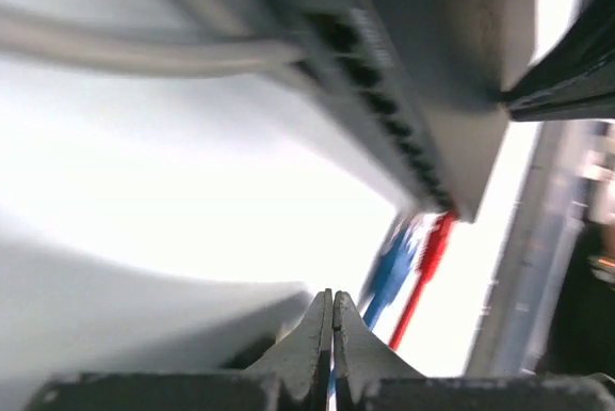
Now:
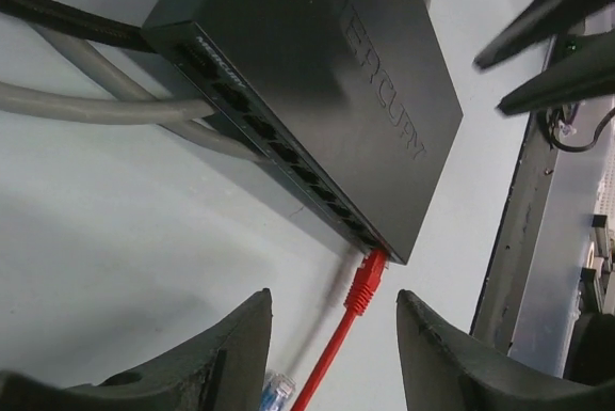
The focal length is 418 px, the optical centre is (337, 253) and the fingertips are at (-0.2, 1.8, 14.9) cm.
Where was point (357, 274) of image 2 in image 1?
[428, 237]
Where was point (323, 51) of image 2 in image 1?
out of view
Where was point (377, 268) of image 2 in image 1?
[447, 231]
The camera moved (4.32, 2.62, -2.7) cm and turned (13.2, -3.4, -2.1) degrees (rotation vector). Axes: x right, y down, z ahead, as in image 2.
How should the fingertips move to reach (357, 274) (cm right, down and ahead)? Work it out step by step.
In image 1: (428, 237)
Lens distortion: small
Corrected for the turn = (428, 237) rotated by (-13.2, 3.4, 2.1) degrees = (455, 339)
Shift in x = 455 - 357 = 98 px
Pixels from centre = 455 - 337 = 118 px
Depth = (focal length × move right - pixels from centre × move ahead) / shift = (418 × 4.32 - 118 × (-2.7)) / 98 = (1805.76 - (-318.6)) / 98 = 2124.36 / 98 = 21.7 cm
Right of the camera = (x - centre x) × depth / focal length = (357 - 337) × 21.7 / 418 = 1.0 cm
Down from the camera = (y - centre y) × depth / focal length = (274 - 253) × 21.7 / 418 = 1.1 cm
From the fingertips = (right, down, depth) - fingertips = (1.0, 1.1, 21.7) - (-0.2, 1.8, 14.9) = (1.2, -0.7, 6.8) cm
Between the fingers? no
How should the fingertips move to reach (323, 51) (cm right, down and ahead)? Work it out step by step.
In image 1: out of view, so can't triangulate
Depth by eye ≈ 14.2 cm
Right of the camera = (x - centre x) × depth / focal length = (323 - 337) × 14.2 / 418 = -0.5 cm
Down from the camera = (y - centre y) × depth / focal length = (51 - 253) × 14.2 / 418 = -6.9 cm
From the fingertips = (right, down, depth) - fingertips = (-0.5, -6.9, 14.2) - (-0.2, 1.8, 14.9) = (-0.3, -8.7, -0.7) cm
Between the fingers? no
